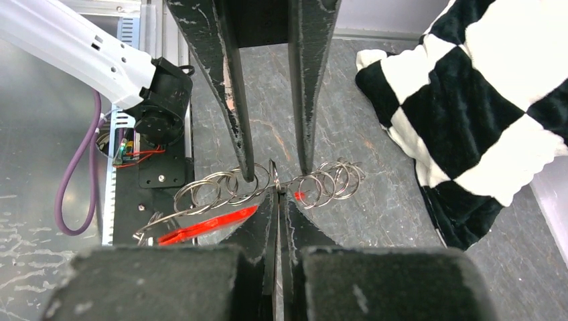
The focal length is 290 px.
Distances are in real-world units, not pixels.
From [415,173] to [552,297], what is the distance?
0.336 metres

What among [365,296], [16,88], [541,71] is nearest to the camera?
[365,296]

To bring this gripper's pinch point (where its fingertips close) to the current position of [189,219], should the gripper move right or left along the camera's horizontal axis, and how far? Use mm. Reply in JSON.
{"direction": "left", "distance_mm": 142}

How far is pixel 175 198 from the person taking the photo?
43.1cm

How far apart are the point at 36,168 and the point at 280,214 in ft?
1.582

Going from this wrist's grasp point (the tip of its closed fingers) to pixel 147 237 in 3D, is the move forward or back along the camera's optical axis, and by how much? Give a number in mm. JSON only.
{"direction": "forward", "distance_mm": 274}

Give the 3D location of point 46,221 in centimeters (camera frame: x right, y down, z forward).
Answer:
(-33.4, 8.4, 40.6)

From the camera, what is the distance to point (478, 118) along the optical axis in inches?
17.56

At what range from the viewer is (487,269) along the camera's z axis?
1.735 feet

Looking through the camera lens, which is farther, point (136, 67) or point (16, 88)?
point (16, 88)

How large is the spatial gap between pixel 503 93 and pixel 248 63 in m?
0.438

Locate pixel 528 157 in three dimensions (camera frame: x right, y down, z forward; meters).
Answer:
(0.391, -0.006, 0.457)

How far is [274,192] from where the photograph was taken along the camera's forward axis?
0.451 ft

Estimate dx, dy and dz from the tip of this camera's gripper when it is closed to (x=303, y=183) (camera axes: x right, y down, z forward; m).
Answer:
(0.038, 0.022, 0.365)

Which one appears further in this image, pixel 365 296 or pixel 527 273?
pixel 527 273

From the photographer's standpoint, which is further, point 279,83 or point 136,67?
point 279,83

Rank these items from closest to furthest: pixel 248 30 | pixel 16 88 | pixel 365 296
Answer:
pixel 365 296
pixel 248 30
pixel 16 88

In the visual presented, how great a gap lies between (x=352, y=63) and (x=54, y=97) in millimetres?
568

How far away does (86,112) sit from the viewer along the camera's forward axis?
47.4 cm

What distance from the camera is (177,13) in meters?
0.104

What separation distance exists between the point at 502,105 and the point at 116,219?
60.1 centimetres

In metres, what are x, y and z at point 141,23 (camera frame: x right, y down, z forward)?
(-0.275, -0.271, 0.561)

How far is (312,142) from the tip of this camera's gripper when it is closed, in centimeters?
3.3

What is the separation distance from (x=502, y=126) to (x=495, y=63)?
0.312 feet

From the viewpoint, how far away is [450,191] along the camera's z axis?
0.507 meters

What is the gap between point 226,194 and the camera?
0.479 meters

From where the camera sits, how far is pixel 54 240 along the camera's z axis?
1.311 ft
